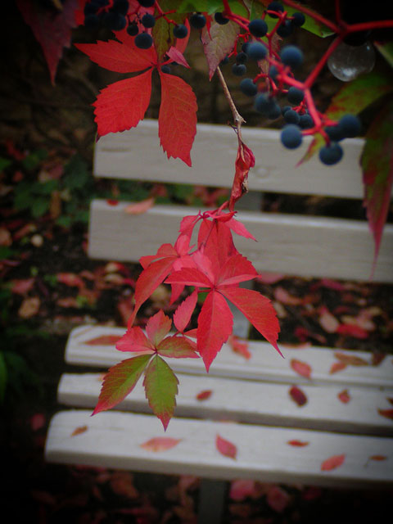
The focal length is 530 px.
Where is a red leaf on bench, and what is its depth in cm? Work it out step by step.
Position in the image: (160, 444)
Opposite edges: (141, 446), (180, 440)
Apparent span = √((180 − 141)² + (446 − 440)²) = 39 px
Physical span ≈ 5.2 cm
Depth = focal length × physical span ÷ apparent span = 530 × 5.2 ÷ 39 = 70.7 cm
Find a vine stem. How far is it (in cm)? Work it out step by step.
Position in the image: (231, 103)
Opposite edges: (218, 66), (241, 138)
Apparent span = √((241 − 218)² + (138 − 66)²) = 76 px
Physical span ≈ 5.0 cm
Depth = focal length × physical span ÷ apparent span = 530 × 5.0 ÷ 76 = 34.9 cm
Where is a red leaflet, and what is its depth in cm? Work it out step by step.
Position in the image: (177, 117)
Opposite edges: (173, 75), (183, 161)
Apparent span = √((183 − 173)² + (161 − 75)²) = 87 px
Physical span ≈ 6.0 cm
Depth = focal length × physical span ÷ apparent span = 530 × 6.0 ÷ 87 = 36.6 cm
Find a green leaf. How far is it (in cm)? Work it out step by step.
Position in the image: (160, 389)
Opposite edges: (156, 354), (165, 429)
Apparent span = √((165 − 156)² + (429 − 354)²) = 76 px
Physical span ≈ 5.5 cm
Depth = focal length × physical span ÷ apparent span = 530 × 5.5 ÷ 76 = 38.4 cm
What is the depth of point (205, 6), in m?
0.310
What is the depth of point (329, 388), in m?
0.791
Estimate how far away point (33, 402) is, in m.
1.035
